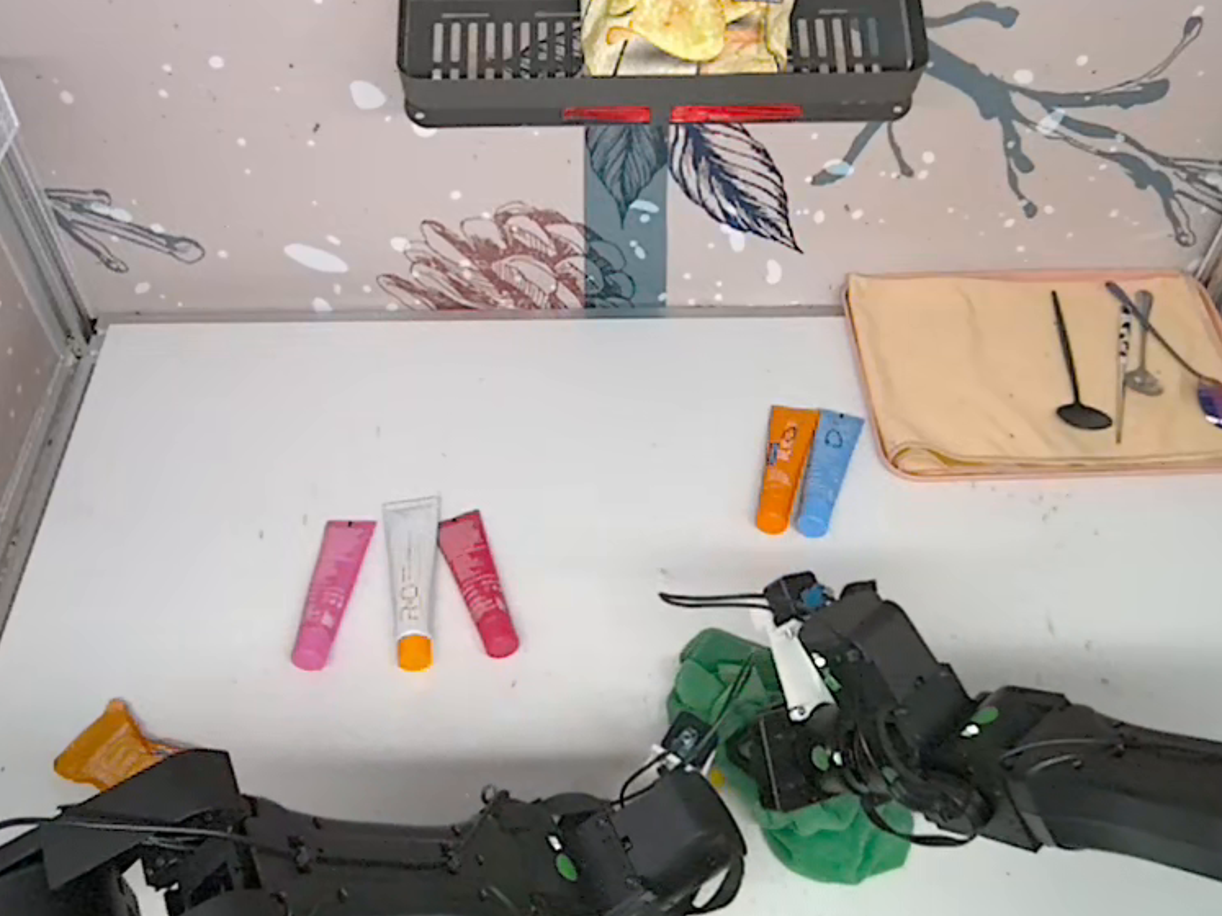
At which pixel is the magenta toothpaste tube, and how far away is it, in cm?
(347, 542), 105.5 cm
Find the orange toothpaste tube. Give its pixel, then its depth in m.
(787, 453), 1.099 m
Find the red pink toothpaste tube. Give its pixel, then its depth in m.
(463, 537), 1.051 m
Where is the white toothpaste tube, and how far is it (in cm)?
(411, 524), 105.7 cm
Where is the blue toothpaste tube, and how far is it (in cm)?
(840, 432), 111.7 cm
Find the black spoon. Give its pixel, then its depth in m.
(1082, 414), 1.142 m
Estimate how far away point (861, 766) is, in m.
0.742
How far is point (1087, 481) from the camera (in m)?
1.099
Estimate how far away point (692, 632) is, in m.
0.995
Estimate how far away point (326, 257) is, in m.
1.231
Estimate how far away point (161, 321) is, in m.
1.262
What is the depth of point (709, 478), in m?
1.090
